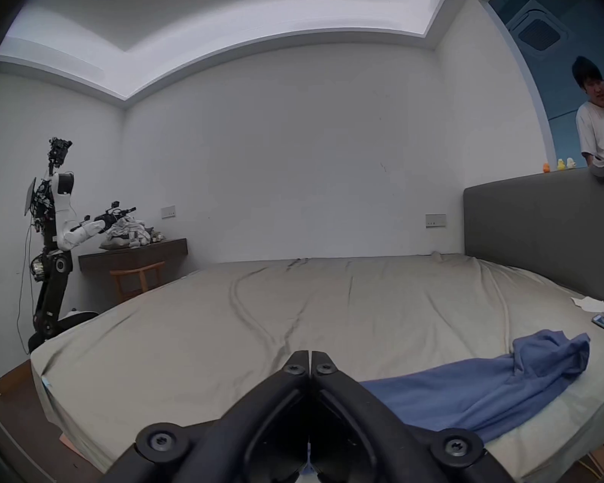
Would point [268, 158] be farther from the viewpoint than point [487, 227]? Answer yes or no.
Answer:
Yes.
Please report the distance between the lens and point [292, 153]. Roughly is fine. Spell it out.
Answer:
One hundred fifty centimetres.
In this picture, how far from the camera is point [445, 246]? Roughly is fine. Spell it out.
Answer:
One hundred forty-one centimetres.
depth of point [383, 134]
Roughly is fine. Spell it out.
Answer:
One hundred thirty-nine centimetres.
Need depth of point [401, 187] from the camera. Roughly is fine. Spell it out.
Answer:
One hundred forty-two centimetres.
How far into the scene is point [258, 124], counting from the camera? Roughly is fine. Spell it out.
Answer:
One hundred fifty-one centimetres.
